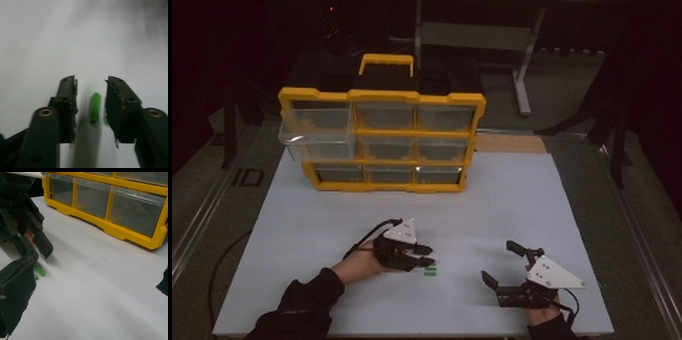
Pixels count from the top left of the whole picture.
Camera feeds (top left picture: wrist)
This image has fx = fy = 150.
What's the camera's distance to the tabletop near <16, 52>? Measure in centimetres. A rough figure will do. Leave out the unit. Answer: 15
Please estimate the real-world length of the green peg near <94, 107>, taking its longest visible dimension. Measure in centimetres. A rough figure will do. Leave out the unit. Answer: 3
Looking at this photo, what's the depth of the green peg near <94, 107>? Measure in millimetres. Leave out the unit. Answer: 122
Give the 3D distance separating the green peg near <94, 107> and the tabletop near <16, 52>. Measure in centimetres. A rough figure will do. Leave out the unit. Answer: 9
